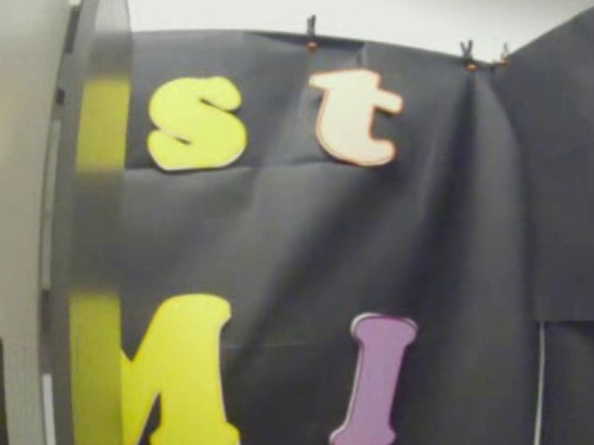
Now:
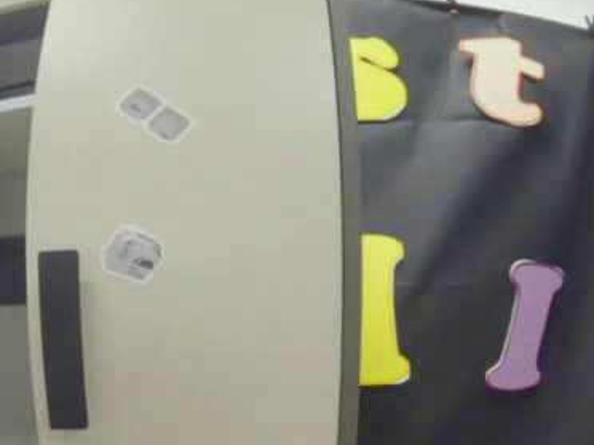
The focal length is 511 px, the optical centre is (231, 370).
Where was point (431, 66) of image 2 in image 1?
[277, 105]
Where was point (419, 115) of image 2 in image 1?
[258, 160]
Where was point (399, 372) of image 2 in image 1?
[228, 441]
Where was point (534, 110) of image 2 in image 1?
[385, 148]
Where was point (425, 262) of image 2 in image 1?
[255, 321]
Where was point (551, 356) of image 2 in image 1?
[406, 413]
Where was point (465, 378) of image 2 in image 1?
[306, 443]
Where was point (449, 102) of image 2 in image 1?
[292, 144]
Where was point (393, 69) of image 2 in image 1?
[234, 110]
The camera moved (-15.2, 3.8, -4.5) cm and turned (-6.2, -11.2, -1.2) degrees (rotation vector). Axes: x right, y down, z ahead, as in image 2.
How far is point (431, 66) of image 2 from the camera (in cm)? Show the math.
Same point in image 1: (277, 105)
Lens distortion: too large to triangulate
Depth ≈ 82.3 cm
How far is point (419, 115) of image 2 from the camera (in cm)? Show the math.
Same point in image 1: (258, 160)
Lens distortion: too large to triangulate
Depth ≈ 85.6 cm
